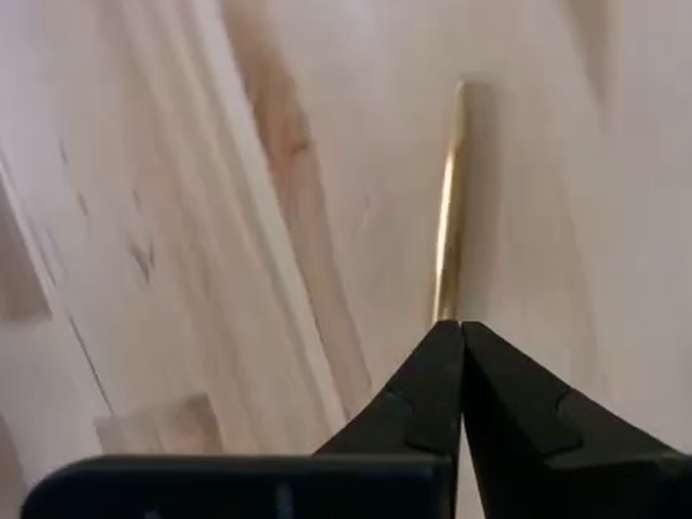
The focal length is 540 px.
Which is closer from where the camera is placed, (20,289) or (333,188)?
(333,188)

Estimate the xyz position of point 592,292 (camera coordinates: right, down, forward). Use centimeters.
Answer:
(7.9, 1.1, 16.2)

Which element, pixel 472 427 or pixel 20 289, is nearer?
pixel 472 427

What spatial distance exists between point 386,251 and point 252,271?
0.145 feet

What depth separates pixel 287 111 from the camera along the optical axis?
169 millimetres

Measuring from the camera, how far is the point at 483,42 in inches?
6.12

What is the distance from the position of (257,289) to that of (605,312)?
0.11 meters

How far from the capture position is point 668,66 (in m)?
0.15

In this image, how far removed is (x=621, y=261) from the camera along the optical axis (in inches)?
6.25

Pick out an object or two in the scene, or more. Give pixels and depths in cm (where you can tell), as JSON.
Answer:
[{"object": "thin pale yellow-handled utensil", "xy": [452, 200], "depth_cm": 16.4}, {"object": "thin yellowish utensil", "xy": [447, 308]}]

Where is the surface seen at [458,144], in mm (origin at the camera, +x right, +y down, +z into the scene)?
(35, -35, 161)

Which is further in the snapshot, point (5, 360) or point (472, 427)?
point (5, 360)

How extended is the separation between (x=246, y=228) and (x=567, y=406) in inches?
5.10

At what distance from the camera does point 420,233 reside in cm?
16.8

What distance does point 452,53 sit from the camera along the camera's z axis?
15.7cm

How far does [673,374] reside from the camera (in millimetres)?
162

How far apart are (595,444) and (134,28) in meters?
0.17

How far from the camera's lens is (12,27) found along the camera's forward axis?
179mm
